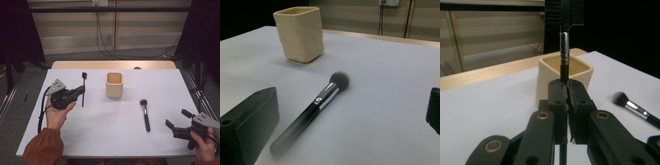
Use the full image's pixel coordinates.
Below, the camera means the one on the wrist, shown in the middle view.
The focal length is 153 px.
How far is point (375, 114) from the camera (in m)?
0.214
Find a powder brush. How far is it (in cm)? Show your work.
Position in the image: (310, 110)
Endpoints: (270, 152), (346, 74)
Apparent size = sqrt((346 - 270)^2 + (152 - 74)^2) = 109 px
Physical size: about 15.6 cm
Distance = focal length * physical size / apparent size = 153 * 15.6 / 109 = 21.9 cm
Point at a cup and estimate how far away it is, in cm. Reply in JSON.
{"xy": [298, 32], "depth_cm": 30.9}
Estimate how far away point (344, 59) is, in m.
0.357
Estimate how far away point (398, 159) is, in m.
0.161
